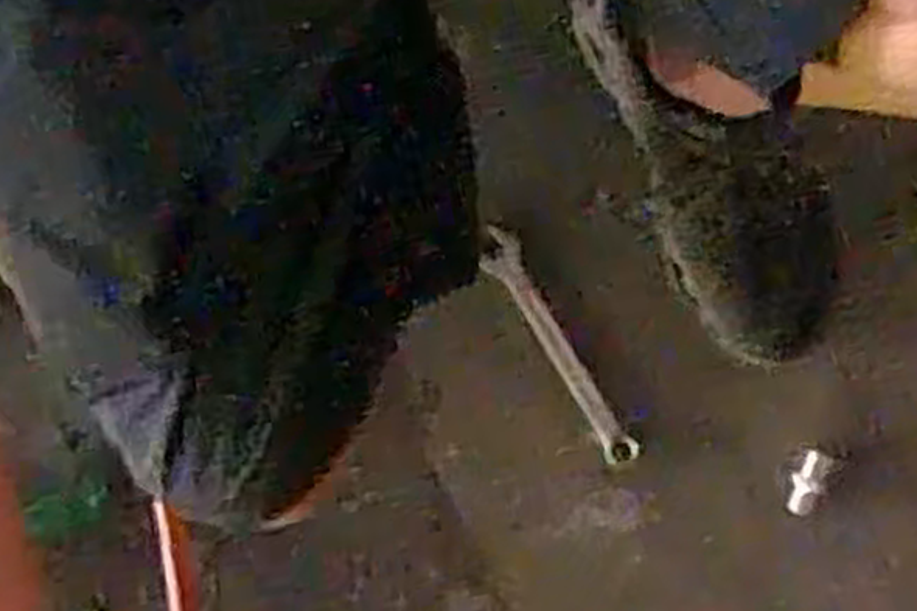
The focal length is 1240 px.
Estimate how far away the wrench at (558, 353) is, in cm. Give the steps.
Edges: (482, 225), (624, 464)
Real span parallel to the image plane ≈ 17.1 cm
Apparent span = √((624 - 482)² + (464 - 225)²) = 278 px
Depth = focal length × real span / apparent span = 1240 × 17.1 / 278 = 76.3 cm
